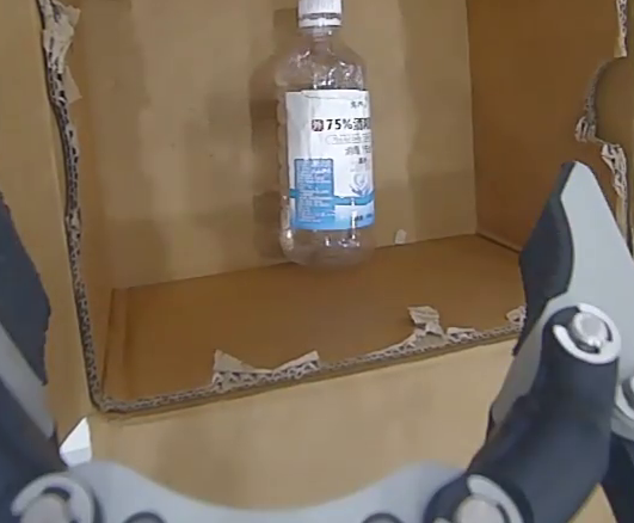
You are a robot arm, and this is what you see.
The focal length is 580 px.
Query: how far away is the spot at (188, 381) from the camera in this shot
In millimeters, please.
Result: 287 mm
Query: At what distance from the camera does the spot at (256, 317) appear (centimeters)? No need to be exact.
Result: 35 cm
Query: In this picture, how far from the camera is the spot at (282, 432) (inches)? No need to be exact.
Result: 11 in
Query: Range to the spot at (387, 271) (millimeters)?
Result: 408 mm
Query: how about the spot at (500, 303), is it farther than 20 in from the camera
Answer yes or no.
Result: no
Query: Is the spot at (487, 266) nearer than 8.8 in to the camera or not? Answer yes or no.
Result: no
